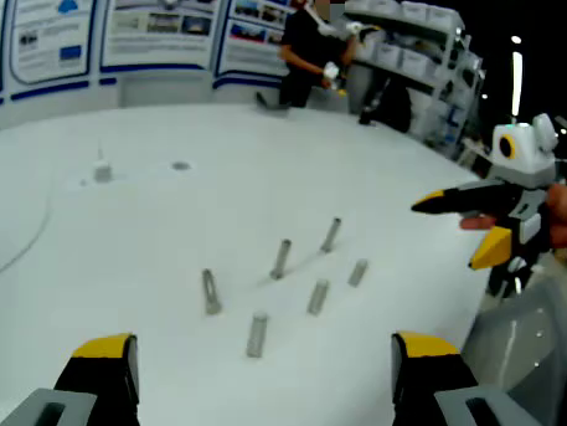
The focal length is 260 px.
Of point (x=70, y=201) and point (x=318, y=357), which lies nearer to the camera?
Point (x=318, y=357).
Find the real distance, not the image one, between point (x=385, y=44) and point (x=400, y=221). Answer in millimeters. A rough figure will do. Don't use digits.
Two thousand five hundred sixteen millimetres.
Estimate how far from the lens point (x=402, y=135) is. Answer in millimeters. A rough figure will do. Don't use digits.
One thousand five hundred ninety-six millimetres.
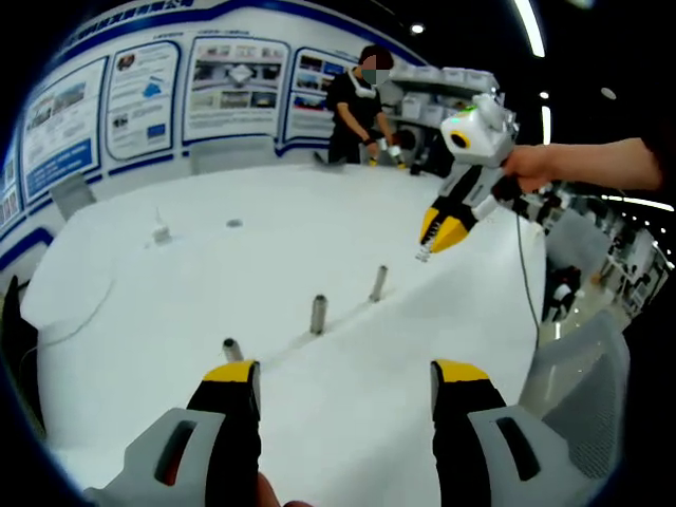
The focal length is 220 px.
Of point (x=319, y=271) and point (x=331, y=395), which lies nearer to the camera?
Point (x=331, y=395).
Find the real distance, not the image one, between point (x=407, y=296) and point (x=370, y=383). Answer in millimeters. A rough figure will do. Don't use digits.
One hundred sixty-seven millimetres.
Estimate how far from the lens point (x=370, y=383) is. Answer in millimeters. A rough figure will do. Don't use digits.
Two hundred eleven millimetres.
